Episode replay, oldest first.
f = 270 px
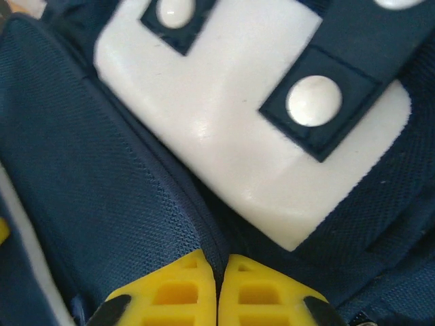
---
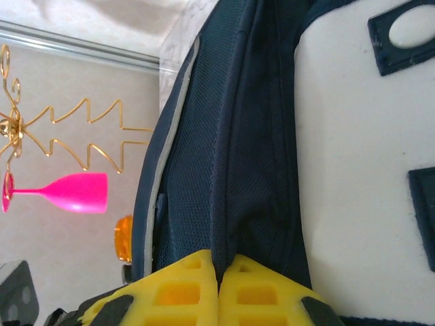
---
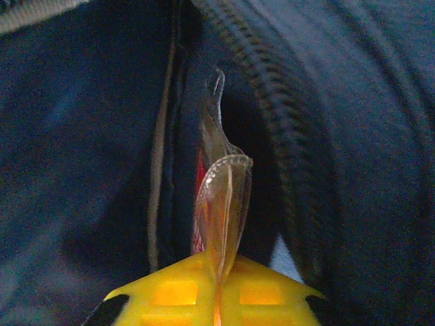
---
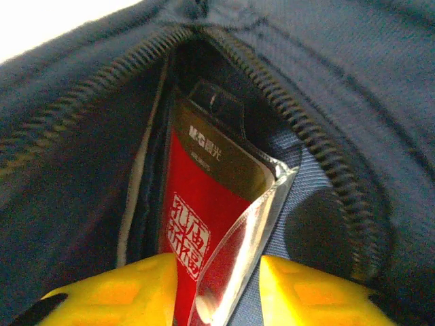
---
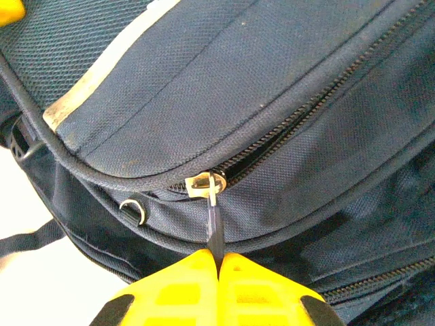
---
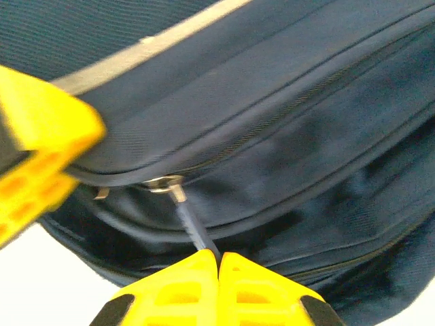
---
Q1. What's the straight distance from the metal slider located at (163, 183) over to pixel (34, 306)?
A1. 6 in.

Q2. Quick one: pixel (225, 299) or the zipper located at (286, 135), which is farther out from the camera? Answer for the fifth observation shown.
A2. The zipper located at (286, 135).

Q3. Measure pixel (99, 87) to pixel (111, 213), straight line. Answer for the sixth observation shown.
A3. 2 in.

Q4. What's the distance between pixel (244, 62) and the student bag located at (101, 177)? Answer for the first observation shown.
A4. 3 in.

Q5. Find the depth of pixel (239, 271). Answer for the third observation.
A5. 3 in.

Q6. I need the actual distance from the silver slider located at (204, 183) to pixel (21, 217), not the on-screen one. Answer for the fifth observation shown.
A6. 8 in.

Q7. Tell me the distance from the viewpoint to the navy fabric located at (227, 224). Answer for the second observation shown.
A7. 3 in.

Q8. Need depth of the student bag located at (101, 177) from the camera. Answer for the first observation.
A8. 5 in.

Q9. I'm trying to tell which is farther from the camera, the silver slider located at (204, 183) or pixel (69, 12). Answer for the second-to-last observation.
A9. Pixel (69, 12).

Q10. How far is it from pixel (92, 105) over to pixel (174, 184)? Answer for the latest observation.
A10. 2 in.

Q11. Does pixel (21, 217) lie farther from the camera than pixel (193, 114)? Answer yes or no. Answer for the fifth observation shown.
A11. Yes.

